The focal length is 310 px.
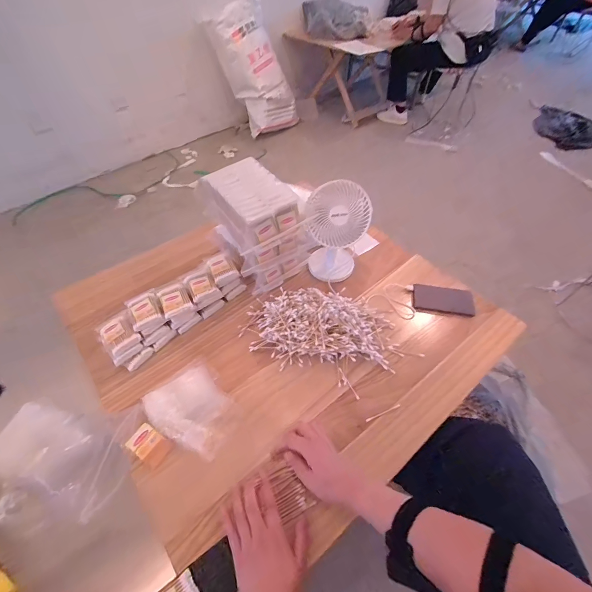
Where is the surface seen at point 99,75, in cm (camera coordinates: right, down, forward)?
(-120.6, -135.1, 192.9)

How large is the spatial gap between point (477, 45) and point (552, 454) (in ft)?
8.067

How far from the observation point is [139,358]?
24.96 inches

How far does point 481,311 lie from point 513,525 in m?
0.436

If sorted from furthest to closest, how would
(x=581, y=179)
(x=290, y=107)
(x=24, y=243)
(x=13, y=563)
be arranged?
(x=290, y=107) > (x=581, y=179) > (x=24, y=243) > (x=13, y=563)

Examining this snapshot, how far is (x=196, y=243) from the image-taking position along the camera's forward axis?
4.956ft

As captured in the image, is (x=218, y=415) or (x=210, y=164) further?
(x=210, y=164)

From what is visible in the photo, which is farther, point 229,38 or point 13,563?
point 229,38

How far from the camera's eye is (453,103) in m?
2.287

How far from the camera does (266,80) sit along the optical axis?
218.5cm

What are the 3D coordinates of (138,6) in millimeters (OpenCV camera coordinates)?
(-919, -1684, 1834)

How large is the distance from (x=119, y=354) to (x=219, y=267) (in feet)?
0.893

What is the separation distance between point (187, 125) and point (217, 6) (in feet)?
2.403

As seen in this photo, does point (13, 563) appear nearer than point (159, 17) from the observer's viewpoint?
Yes

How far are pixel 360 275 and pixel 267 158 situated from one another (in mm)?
1960

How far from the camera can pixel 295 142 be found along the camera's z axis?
2498 millimetres

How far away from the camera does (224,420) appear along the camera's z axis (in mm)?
560

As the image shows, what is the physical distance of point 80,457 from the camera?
49.1cm

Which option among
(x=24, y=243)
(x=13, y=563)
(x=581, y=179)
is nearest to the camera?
(x=13, y=563)

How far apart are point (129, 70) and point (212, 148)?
64.4cm

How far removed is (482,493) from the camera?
1.611ft

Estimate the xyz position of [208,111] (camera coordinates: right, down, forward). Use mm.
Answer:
(-640, -1348, 2306)

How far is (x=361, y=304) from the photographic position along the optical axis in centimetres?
72.3
